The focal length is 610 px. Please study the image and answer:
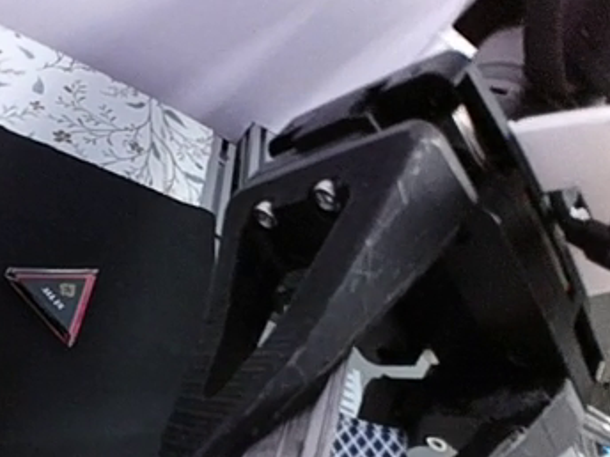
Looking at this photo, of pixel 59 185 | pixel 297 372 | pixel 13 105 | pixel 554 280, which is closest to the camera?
pixel 297 372

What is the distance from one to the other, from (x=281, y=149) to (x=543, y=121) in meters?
0.068

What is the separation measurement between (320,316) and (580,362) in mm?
81

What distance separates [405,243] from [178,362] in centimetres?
33.0

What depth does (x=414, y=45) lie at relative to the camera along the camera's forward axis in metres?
0.684

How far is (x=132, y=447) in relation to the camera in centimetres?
34.1

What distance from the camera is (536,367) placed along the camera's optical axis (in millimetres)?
143

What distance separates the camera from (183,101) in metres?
0.713

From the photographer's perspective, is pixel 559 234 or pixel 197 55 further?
pixel 197 55

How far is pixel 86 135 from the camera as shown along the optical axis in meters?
0.526

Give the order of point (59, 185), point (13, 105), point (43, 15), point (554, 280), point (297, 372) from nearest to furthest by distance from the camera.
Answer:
point (297, 372) < point (554, 280) < point (59, 185) < point (13, 105) < point (43, 15)

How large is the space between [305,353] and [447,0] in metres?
0.638

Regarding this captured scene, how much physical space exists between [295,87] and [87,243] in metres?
0.362

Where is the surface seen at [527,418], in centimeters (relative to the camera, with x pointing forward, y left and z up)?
(13.2, -5.4, -4.3)

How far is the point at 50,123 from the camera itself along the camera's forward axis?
50.8cm

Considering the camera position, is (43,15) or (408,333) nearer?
(408,333)

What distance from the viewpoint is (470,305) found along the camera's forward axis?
142 mm

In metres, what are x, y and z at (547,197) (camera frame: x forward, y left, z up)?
(0.143, -0.060, 0.009)

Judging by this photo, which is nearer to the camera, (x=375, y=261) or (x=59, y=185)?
(x=375, y=261)

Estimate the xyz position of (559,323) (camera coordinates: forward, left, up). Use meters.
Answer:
(0.137, -0.062, -0.021)

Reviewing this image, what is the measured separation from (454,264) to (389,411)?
0.052 metres

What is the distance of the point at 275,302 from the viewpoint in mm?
141

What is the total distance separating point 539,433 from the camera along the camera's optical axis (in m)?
0.131
